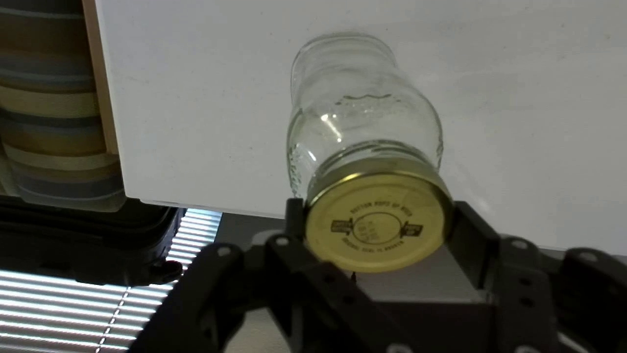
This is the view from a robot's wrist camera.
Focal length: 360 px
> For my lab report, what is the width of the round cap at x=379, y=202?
61 mm
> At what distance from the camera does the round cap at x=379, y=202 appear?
150 mm
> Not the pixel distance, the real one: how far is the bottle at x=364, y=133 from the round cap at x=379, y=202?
35 mm
